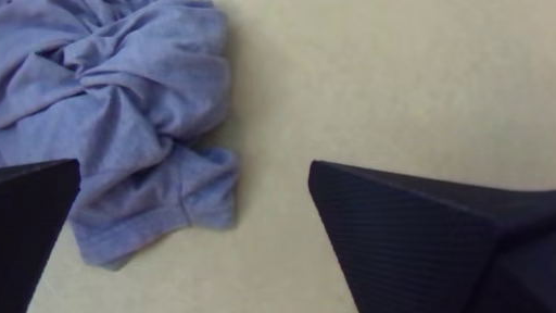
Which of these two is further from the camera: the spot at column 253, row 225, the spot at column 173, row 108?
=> The spot at column 253, row 225
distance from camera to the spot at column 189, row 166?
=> 240 mm
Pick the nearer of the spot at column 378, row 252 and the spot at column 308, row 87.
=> The spot at column 378, row 252
